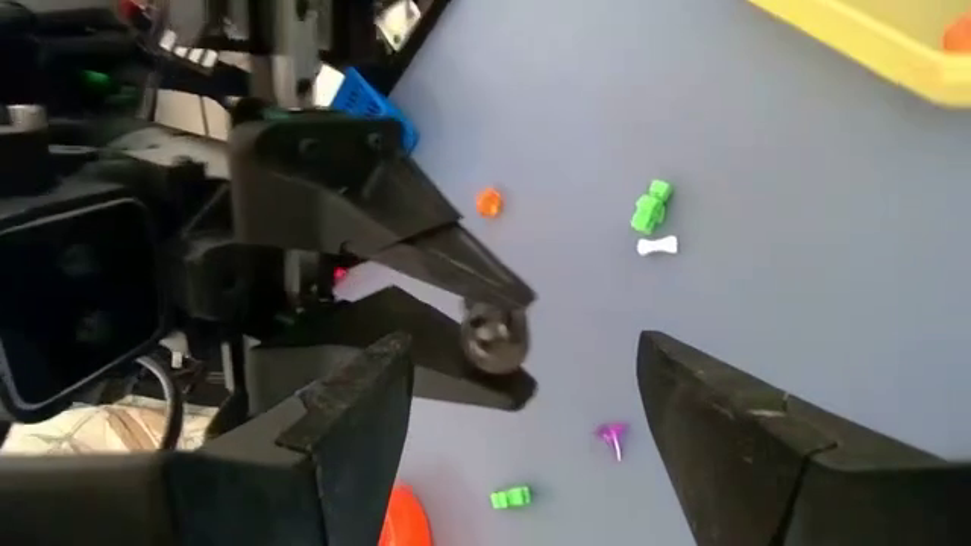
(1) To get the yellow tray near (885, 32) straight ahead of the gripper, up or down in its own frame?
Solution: up
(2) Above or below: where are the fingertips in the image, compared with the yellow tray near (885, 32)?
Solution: below
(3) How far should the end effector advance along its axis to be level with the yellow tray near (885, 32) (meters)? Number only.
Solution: 0.160
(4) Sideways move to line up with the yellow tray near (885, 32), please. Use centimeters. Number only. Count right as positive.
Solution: +17.9
